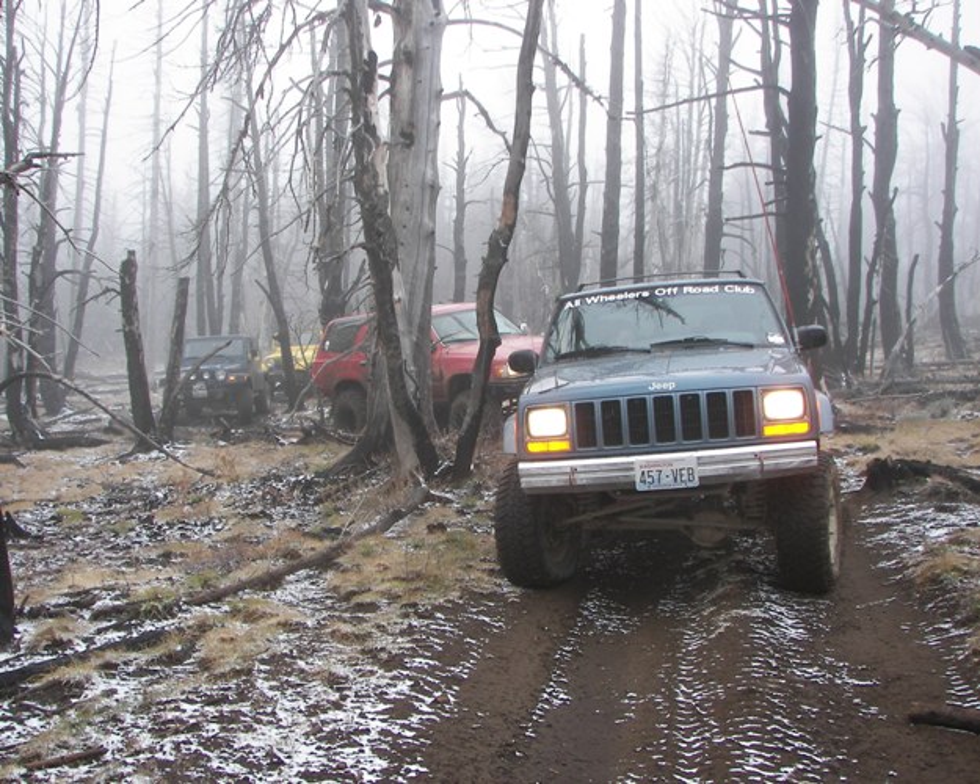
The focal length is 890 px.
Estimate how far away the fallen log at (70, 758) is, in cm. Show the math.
Edges: (26, 769), (107, 751)
Physical size ≈ 31.8 cm
Size in pixels = √((107 - 26)² + (769 - 751)²) = 83 px
Distance = focal length × physical size / size in pixels = 890 × 31.8 / 83 = 341.0 cm
